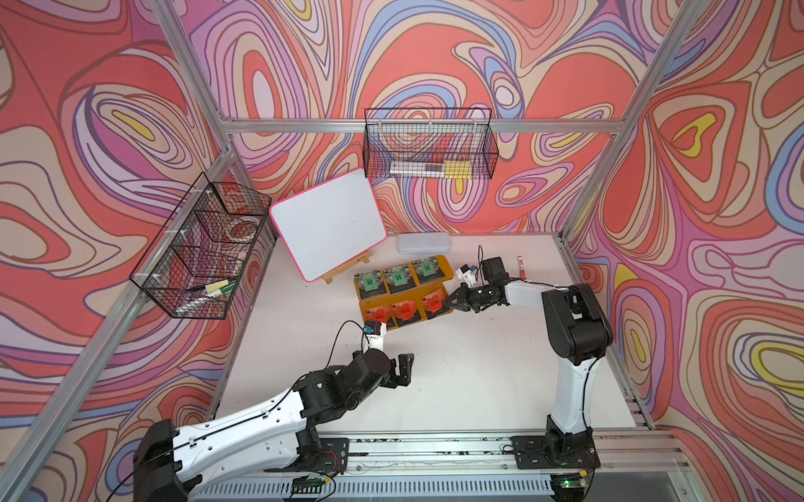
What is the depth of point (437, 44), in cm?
78.6
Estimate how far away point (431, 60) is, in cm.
80.8
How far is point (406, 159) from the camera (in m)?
1.020
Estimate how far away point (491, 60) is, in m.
0.808
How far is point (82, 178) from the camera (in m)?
0.531
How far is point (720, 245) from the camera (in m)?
0.649
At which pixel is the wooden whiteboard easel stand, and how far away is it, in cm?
(328, 278), 104.2 cm
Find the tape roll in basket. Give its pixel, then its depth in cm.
(246, 228), 88.6 cm
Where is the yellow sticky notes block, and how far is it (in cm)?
(451, 167), 93.0 cm
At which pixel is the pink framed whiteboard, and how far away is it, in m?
(314, 223), 0.914 m
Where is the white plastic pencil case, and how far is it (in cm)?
(414, 243), 120.7 cm
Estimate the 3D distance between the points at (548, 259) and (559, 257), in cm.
5.4
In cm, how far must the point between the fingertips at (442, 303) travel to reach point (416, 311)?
8.8
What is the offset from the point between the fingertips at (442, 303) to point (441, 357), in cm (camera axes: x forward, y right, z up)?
-6.8, -1.1, -15.0
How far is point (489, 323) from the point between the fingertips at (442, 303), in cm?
16.6
